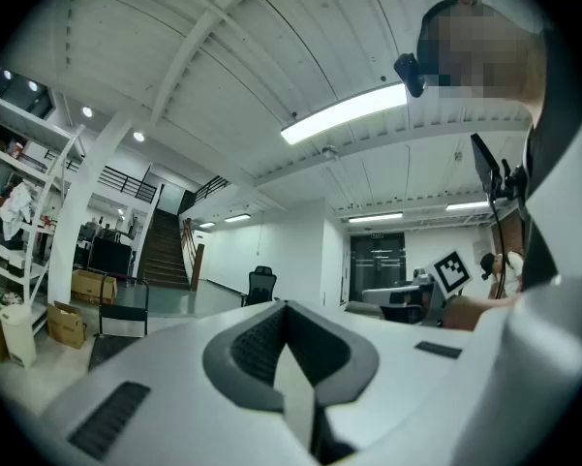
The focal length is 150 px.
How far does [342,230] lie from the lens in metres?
4.33

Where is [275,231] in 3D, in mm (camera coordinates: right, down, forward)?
(-417, -51, 3910)

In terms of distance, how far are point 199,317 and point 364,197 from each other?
3.88 m

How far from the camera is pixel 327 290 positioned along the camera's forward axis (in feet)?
10.23

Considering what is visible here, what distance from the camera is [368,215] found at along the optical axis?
10.036 ft

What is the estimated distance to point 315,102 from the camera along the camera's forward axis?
4.158 ft

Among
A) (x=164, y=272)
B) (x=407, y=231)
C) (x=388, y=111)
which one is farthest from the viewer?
(x=407, y=231)

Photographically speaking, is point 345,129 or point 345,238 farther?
point 345,238

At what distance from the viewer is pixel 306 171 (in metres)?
2.17

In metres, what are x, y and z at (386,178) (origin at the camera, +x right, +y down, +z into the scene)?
(1.768, -0.988, 2.337)

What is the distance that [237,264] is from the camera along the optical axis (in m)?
4.49

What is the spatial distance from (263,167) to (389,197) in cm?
275.0

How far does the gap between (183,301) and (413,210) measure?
5.85 meters

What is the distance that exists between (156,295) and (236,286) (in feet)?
7.75

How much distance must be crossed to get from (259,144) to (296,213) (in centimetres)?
198.2

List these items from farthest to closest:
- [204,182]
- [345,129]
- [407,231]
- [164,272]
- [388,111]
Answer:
[204,182] → [407,231] → [164,272] → [345,129] → [388,111]

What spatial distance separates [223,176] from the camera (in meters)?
2.34

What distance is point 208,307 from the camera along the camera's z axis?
241.7 cm

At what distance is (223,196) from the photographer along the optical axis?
11.818 feet

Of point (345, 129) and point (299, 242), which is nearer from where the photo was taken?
point (345, 129)

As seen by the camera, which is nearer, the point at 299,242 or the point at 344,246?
the point at 299,242

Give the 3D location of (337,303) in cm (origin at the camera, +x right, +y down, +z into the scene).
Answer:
(123.9, 188.2, 360.5)

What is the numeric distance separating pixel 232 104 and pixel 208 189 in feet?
13.93
